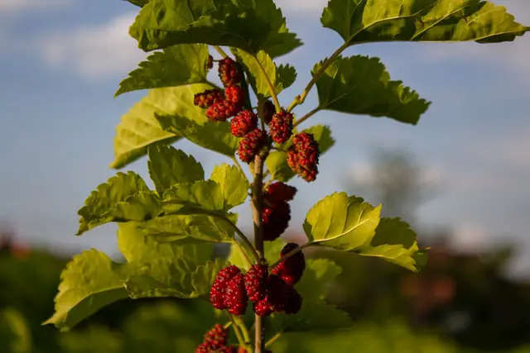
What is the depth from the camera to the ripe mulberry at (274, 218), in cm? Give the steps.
Opposite edges: (276, 203), (275, 239)
True size parallel to the image plane ≈ 1.8 cm
Apparent size = √((276 - 275)² + (239 - 203)²) = 36 px
Focal length ≈ 1190 px
Distance from the camera = focal length · true size / apparent size = 1190 · 1.8 / 36 = 59.5 cm
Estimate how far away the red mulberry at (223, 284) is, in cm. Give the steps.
Opposite edges: (231, 265), (215, 308)
True size parallel to the image plane ≈ 2.3 cm
Apparent size = √((231 - 215)² + (308 - 265)²) = 46 px
Distance from the camera = focal length · true size / apparent size = 1190 · 2.3 / 46 = 59.5 cm
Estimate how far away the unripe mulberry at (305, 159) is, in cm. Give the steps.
Opposite edges: (309, 132), (305, 180)
True size parallel to the image plane ≈ 2.3 cm
Apparent size = √((309 - 305)² + (180 - 132)²) = 48 px
Distance from the camera = focal length · true size / apparent size = 1190 · 2.3 / 48 = 57.0 cm
